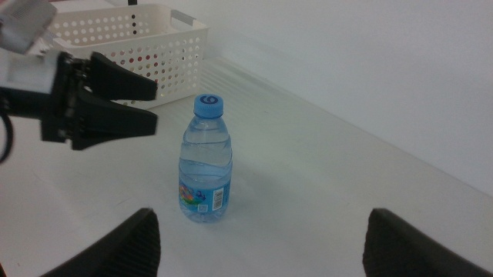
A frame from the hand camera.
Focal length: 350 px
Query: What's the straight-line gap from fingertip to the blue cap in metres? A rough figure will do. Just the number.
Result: 0.25
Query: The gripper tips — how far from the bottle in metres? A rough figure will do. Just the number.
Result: 0.27
